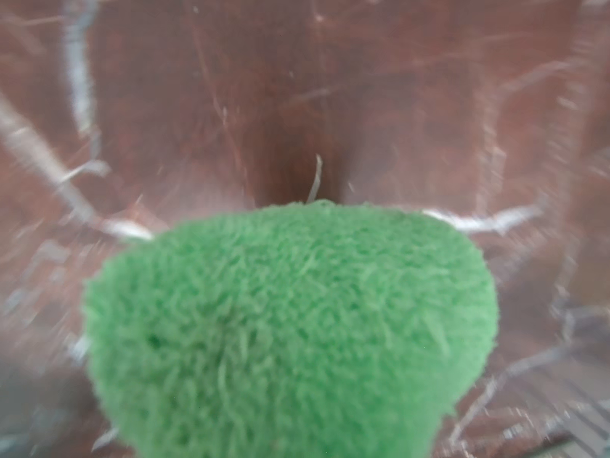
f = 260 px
> Give me the depth of the spot at pixel (239, 65).
around 3.4 inches
> What's the difference between how far the spot at pixel (28, 382) is and how far the spot at pixel (85, 99) is from the camera?
around 2.2 inches
> depth from camera for the spot at pixel (439, 63)
around 3.8 inches
> I want to know how far the spot at pixel (499, 70) is from the camera.
around 3.9 inches
> I need to know if the spot at pixel (411, 136) is closer than 8 inches to the camera. Reply YES or NO.
YES
> Please report the distance between the lens and the spot at pixel (544, 58).
around 3.9 inches
> Calculate the distance from the spot at pixel (239, 65) to the spot at pixel (28, 382).
around 7.7 inches
> Length of the straight line joining the spot at pixel (85, 99) and the spot at pixel (411, 136)?
around 4.8 inches
